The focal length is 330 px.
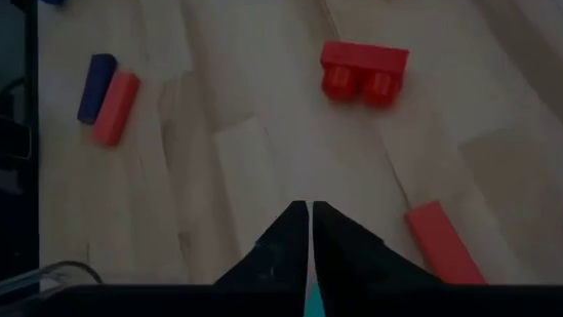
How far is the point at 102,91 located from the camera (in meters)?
0.345

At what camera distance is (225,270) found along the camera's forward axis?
265mm

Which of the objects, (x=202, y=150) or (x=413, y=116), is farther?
(x=202, y=150)

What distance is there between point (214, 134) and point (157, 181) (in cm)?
6.8

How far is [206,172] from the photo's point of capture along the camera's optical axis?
29.6 centimetres

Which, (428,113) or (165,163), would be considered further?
(165,163)

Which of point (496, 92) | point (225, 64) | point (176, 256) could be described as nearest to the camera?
point (496, 92)

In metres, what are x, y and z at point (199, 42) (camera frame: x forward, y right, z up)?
(0.343, -0.085, 0.119)

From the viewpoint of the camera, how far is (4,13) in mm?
454

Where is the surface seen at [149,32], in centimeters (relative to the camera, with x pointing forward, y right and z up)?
(36.8, -14.7, 14.0)

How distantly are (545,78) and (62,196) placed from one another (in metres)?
0.433

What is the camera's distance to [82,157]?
0.340 m

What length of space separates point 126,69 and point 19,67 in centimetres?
16.4

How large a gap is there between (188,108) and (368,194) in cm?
18.6

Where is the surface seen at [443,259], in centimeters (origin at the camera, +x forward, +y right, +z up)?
(21.6, 10.4, -6.5)

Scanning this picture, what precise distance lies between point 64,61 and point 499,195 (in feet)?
1.517

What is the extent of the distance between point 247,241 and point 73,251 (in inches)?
6.82

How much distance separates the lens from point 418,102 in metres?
0.263

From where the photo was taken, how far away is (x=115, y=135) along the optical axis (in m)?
0.328

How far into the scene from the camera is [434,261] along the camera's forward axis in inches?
8.54

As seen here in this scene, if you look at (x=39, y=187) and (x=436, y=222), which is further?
(x=39, y=187)

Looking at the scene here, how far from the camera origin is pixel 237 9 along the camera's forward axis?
1.124 feet

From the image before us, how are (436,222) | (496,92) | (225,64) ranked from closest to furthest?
(436,222)
(496,92)
(225,64)
